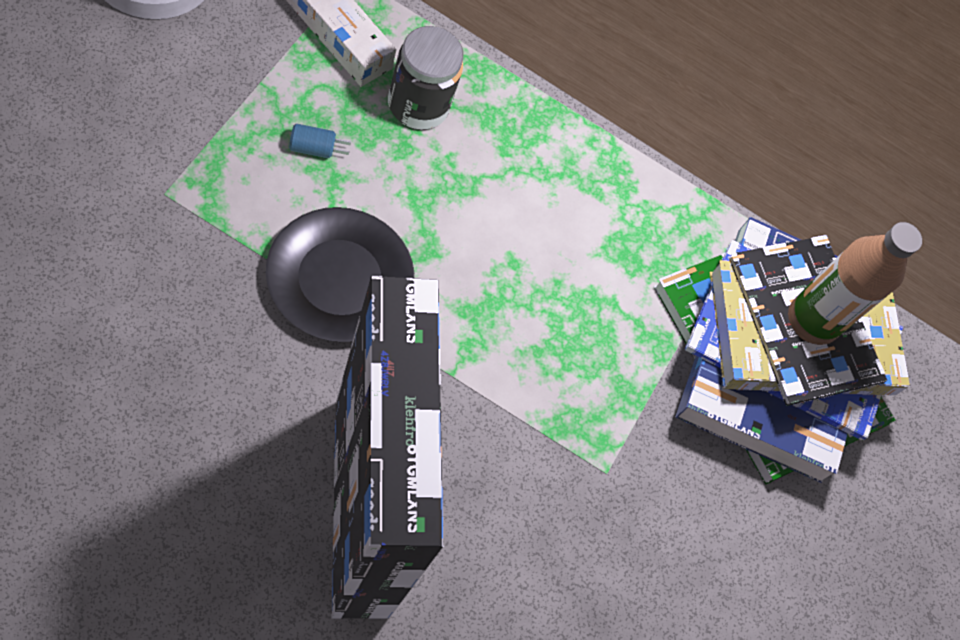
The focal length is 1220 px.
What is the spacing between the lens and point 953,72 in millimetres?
2768

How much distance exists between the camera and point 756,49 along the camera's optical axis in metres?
2.679

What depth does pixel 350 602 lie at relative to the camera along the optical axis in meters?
1.084

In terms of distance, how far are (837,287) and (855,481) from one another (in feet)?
0.870

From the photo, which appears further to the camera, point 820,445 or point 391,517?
point 820,445

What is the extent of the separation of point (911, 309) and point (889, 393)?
1280mm

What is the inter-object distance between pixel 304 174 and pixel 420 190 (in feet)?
0.422

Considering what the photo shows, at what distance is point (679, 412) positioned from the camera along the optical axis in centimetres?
127.9

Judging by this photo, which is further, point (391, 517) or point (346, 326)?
point (346, 326)

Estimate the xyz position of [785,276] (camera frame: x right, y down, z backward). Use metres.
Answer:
(0.321, -0.046, -1.285)

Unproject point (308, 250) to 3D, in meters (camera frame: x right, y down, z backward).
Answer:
(-0.182, -0.074, -1.297)

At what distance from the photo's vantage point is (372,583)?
1.010 m

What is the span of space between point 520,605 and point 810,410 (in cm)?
36.6

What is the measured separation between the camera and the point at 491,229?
135.7cm

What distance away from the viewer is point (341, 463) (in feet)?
3.741

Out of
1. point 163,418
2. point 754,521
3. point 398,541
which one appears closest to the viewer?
point 398,541

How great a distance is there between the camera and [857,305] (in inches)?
46.11
